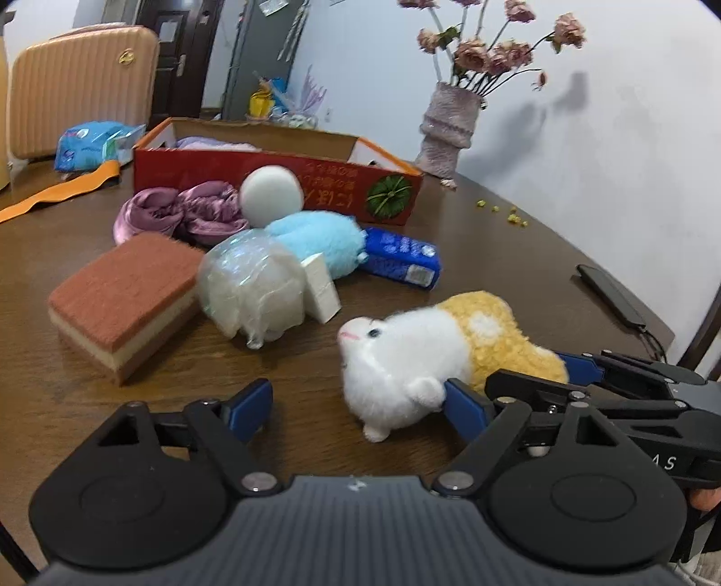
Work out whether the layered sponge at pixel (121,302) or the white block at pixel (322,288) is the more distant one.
the white block
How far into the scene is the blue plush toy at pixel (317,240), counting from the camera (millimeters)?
263 millimeters
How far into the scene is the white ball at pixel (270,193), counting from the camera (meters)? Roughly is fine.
0.29 meters
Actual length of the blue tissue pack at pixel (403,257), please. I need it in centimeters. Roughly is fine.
7 centimeters
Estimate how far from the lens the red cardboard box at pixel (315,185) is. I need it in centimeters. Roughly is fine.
35 centimeters
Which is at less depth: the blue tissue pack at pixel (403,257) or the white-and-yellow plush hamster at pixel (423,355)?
the white-and-yellow plush hamster
